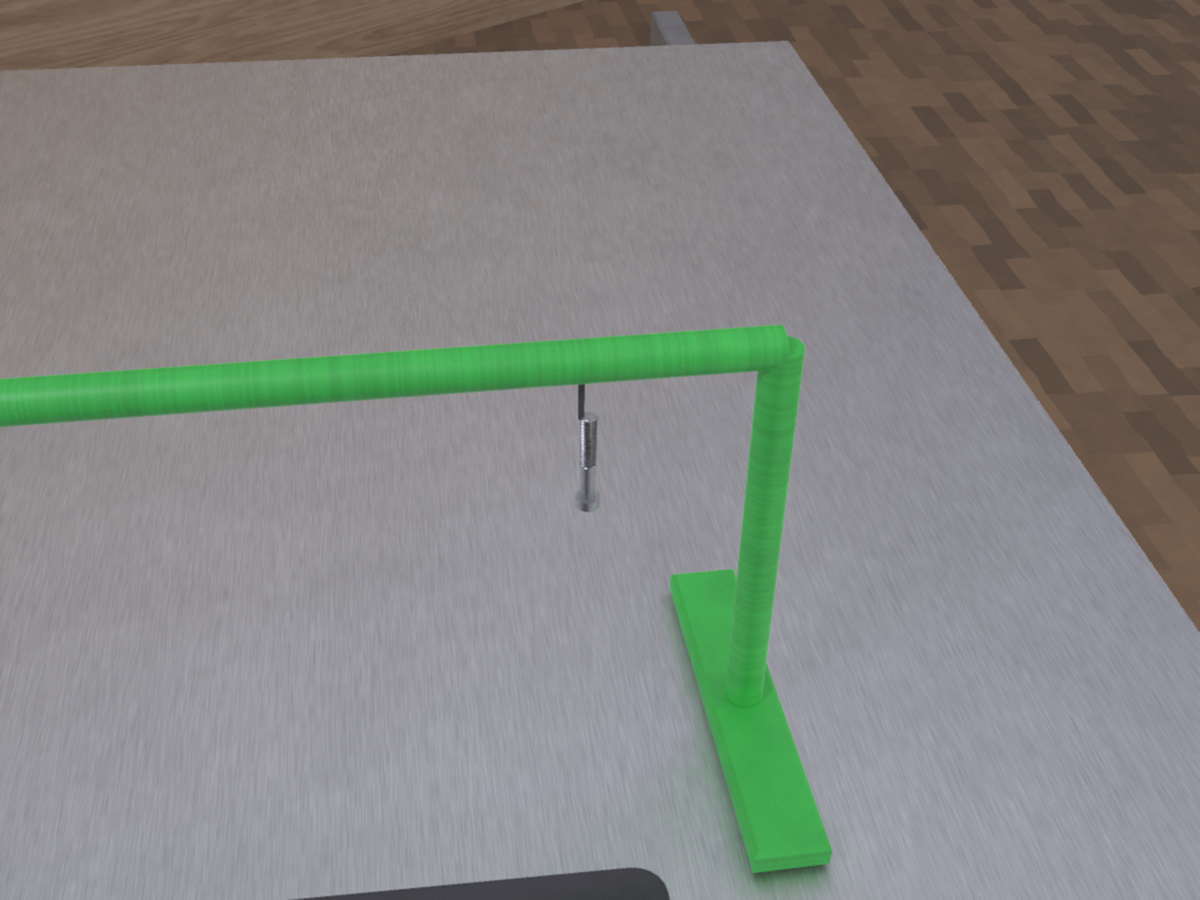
Measure the bolt at pixel 588,455 to the point at 467,383, straight line. Use centimetres. Leave out the unit.
5.6

Depth check: which is nearer the camera, the point at 1148,534 or the bolt at pixel 588,455?
bolt at pixel 588,455

Compare the depth of the point at 623,508 and the point at 201,19. Which is farther?
point at 201,19

When you look at this picture and think about how far things are from the camera, which would you say is nearer, the point at 801,778 or the point at 467,383?
point at 467,383

How far does the point at 767,546 lie from the point of view of this shot? Use centimetres. Leave out the unit.
53.1

How far away does the point at 820,857 sit from the point where this was shot? Use centimetres. Leave out the unit.
53.2

Give the 3D distance separating the point at 201,19 and the point at 623,508. Use centimetres. Leave out the unit.
287.3

Distance of the point at 820,857 relative to the point at 801,778? Use centimetres. Leave out the unit.
3.4

